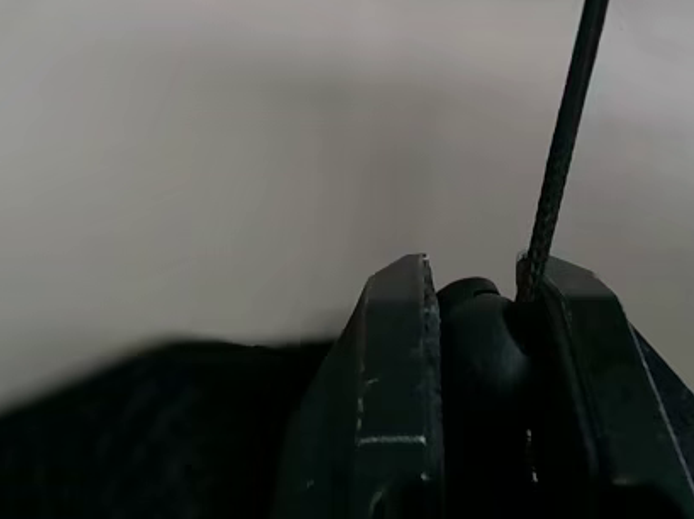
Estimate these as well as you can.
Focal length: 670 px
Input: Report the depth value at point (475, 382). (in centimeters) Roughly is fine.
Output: It's about 7 centimeters away.
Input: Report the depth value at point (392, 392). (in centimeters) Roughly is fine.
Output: It's about 6 centimeters away.
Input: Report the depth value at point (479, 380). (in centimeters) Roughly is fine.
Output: It's about 7 centimeters away.
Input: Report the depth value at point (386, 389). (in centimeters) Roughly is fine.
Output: It's about 7 centimeters away.
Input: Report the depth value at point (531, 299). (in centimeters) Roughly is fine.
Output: It's about 8 centimeters away.
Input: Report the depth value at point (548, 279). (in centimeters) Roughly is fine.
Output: It's about 8 centimeters away.
